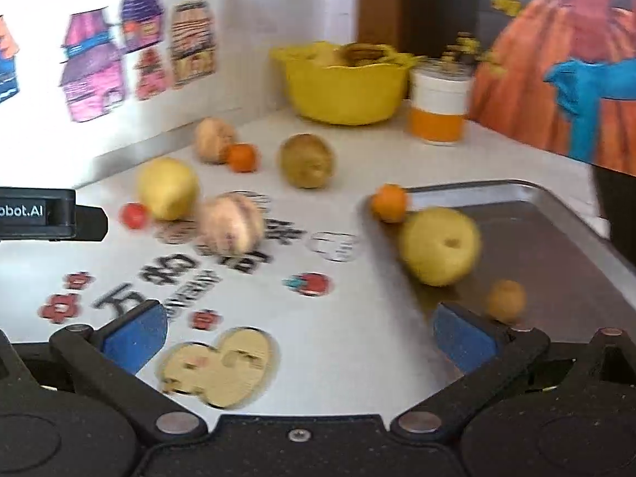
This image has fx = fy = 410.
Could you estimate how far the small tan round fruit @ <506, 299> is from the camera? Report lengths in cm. 23.8 centimetres
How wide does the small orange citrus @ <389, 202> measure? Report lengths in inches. 1.3 inches
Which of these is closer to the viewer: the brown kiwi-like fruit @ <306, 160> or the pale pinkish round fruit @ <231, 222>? the pale pinkish round fruit
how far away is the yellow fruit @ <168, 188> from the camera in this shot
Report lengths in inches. 13.1 inches
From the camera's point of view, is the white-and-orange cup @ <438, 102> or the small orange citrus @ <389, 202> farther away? the white-and-orange cup
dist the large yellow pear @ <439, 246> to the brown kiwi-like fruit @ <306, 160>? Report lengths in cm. 17.6 centimetres
